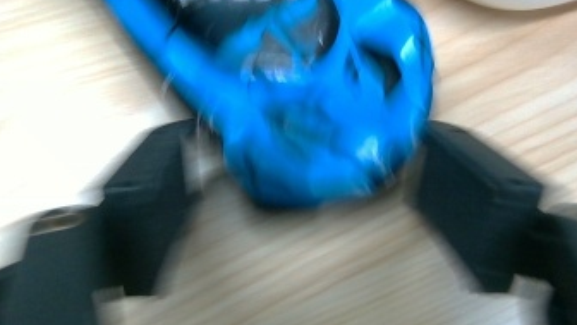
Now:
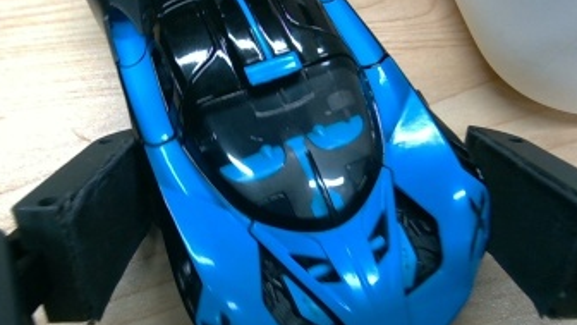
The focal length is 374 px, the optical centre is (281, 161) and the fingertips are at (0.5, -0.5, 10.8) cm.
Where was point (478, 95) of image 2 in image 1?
[441, 13]
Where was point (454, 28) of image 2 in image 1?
out of view
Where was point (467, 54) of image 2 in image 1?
out of view
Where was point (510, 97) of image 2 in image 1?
[468, 9]
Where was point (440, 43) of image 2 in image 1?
out of view
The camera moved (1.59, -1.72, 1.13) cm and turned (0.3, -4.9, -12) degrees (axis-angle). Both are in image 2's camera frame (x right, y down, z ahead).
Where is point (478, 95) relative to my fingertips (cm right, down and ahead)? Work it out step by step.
Match in image 1: (441, 13)
Lens distortion: small
Corrected for the turn = (441, 13) rotated by (-0.3, 4.9, 12) degrees = (509, 50)
Parallax in y = 50 − 95 = -45 px
Pixels from centre = 50 − 161 = -111 px
Depth = (focal length × move down − pixels from centre × move ahead) ÷ parallax = (374 × (-1.72) − (-111) × 1.13) ÷ (-45) = (-643.28 − (-125.43)) ÷ (-45) = -517.85 ÷ (-45) = 11.5 cm
Right of the camera = (x − centre x) × depth ÷ focal length = (478 − 281) × 11.5 ÷ 374 = 6.1 cm
Down from the camera = (y − centre y) × depth ÷ focal length = (95 − 161) × 11.5 ÷ 374 = -2.0 cm
Offset = (right, down, depth) − fingertips = (6.1, -2.0, 11.5) − (0.5, -0.5, 10.8) = (5.6, -1.5, 0.7) cm
Is that point where the fingertips would close? no
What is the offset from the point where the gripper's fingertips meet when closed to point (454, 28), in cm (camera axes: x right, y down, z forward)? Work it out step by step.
Match in image 1: out of view, so can't triangulate
Depth by eye ≈ 12.4 cm
Right of the camera = (x − centre x) × depth ÷ focal length = (454 − 281) × 12.4 ÷ 374 = 5.7 cm
Down from the camera = (y − centre y) × depth ÷ focal length = (28 − 161) × 12.4 ÷ 374 = -4.4 cm
Offset = (right, down, depth) − fingertips = (5.7, -4.4, 12.4) − (0.5, -0.5, 10.8) = (5.2, -3.9, 1.6) cm
Is that point where the fingertips would close? no
